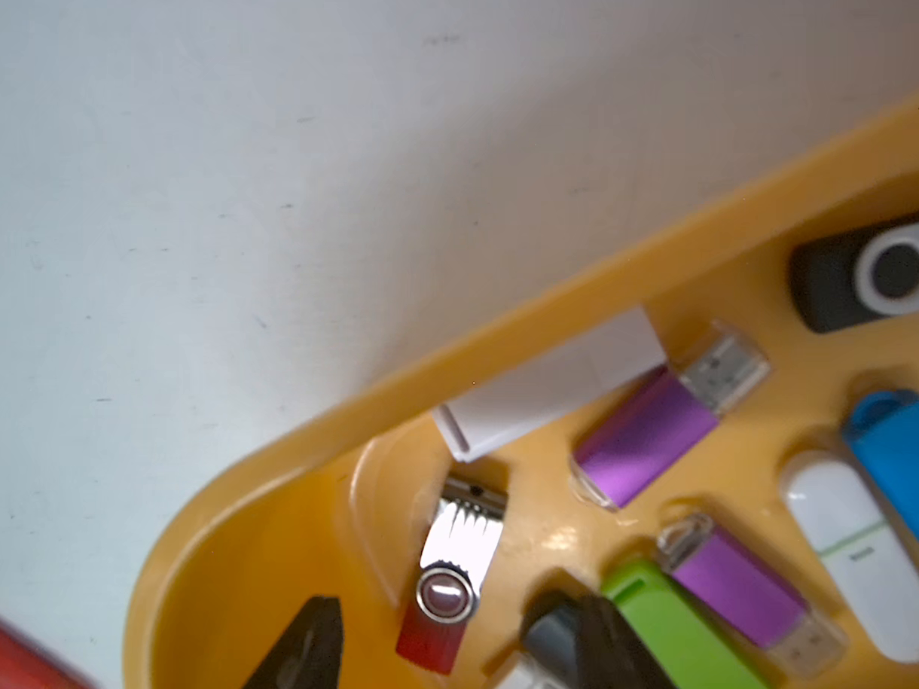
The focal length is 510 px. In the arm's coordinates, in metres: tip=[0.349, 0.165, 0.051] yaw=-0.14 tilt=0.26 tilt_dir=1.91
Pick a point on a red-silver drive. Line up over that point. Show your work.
Red-silver drive: pixel (453, 577)
Spot straight below the gripper: (463, 516)
Offset right in the picture: about -0.002 m
Offset up in the picture: about -0.017 m
Picture right, in the arm's axes = (cos(yaw), sin(yaw)) = (cos(-0.14), sin(-0.14)) = (0.990, -0.140)
Picture up, in the arm's axes = (-sin(yaw), cos(yaw)) = (0.140, 0.990)
Move = offset right * picture right + offset up * picture up = -0.002 * (0.990, -0.140) + (-0.017) * (0.140, 0.990) = (-0.004, -0.017) m
Goal = tip + move = (0.349, 0.165) + (-0.004, -0.017) = (0.345, 0.148) m
Length of the move = sqrt((-0.004)^2 + (-0.017)^2) = 0.017 m
Lined up before the move (within 0.02 m)? 0.017 < 0.02, so yes
